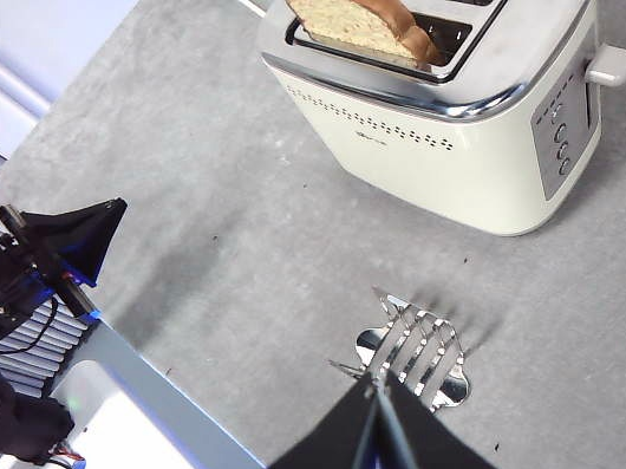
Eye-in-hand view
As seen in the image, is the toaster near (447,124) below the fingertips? No.
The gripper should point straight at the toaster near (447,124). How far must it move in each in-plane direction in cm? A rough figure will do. Right 4 centimeters; up 4 centimeters.
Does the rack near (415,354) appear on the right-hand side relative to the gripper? Yes.
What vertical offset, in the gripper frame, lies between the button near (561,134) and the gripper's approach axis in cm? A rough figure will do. Up 3 centimeters.
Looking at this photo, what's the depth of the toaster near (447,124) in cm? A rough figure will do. 34 centimeters.
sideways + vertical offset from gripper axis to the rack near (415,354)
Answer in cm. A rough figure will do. Right 3 centimeters; down 16 centimeters.
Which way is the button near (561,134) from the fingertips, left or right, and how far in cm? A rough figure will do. Right 13 centimeters.
